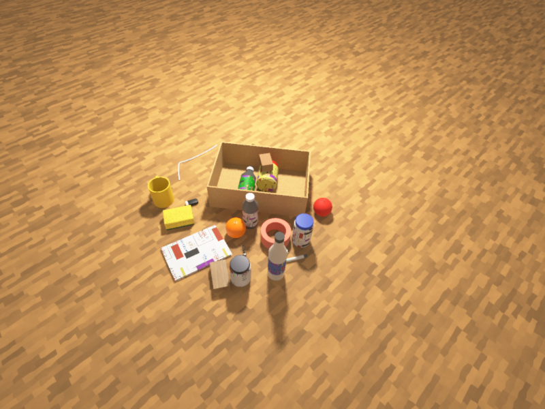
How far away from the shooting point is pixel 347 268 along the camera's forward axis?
119.1 centimetres

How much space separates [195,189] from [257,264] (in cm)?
43.6

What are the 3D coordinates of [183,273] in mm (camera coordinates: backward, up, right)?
(-1143, -237, -304)

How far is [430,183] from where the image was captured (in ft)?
4.849

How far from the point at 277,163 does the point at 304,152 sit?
134mm

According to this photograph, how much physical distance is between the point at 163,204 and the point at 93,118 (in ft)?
2.368

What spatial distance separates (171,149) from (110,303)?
742mm

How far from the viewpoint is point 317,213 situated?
4.286ft

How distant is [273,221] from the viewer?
125.1cm

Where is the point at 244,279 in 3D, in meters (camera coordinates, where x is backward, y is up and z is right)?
(-1.088, -0.243, -0.092)

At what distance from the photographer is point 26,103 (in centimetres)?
171.6

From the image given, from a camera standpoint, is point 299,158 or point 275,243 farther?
point 299,158

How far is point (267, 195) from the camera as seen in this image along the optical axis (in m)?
1.253

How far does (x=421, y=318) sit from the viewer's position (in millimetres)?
1087

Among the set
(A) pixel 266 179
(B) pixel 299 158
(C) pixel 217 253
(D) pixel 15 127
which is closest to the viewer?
(C) pixel 217 253

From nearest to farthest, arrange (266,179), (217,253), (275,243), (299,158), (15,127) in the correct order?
1. (275,243)
2. (217,253)
3. (266,179)
4. (299,158)
5. (15,127)

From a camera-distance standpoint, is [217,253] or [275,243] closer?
[275,243]

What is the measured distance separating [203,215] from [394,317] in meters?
0.777

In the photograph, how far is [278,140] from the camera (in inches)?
63.74

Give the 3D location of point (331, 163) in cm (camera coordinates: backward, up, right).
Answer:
(-152.9, 18.5, 27.0)

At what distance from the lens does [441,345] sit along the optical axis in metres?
1.037

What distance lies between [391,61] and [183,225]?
1739 millimetres

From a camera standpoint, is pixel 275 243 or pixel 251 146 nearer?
pixel 275 243
